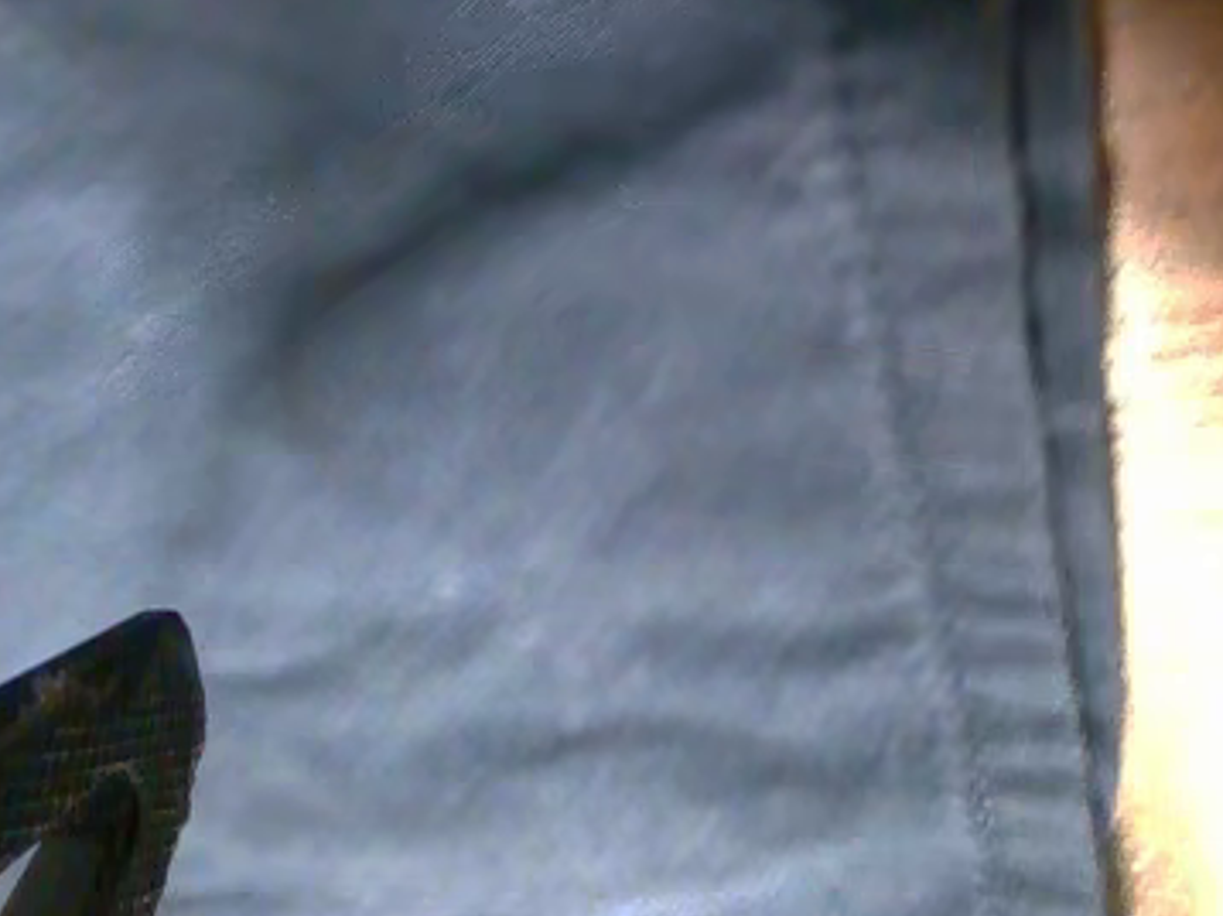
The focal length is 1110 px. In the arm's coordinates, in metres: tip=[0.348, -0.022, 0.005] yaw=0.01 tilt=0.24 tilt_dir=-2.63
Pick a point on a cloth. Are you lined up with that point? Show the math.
Cloth: pixel (384, 186)
Spot straight below the gripper: (775, 576)
Error right in the picture: about -0.034 m
Error up in the picture: about 0.039 m
Picture right, in the arm's axes = (cos(yaw), sin(yaw)) = (cos(0.01), sin(0.01)) = (1.000, 0.010)
Picture up, in the arm's axes = (-sin(yaw), cos(yaw)) = (-0.010, 1.000)
Move = error right * picture right + error up * picture up = -0.034 * (1.000, 0.010) + 0.039 * (-0.010, 1.000) = (-0.034, 0.039) m
Target = tip + move = (0.348, -0.022) + (-0.034, 0.039) = (0.314, 0.017) m
Length of the move = sqrt((-0.034)^2 + 0.039^2) = 0.052 m
Lined up (within 0.02 m)? 0.052 >= 0.02, so no
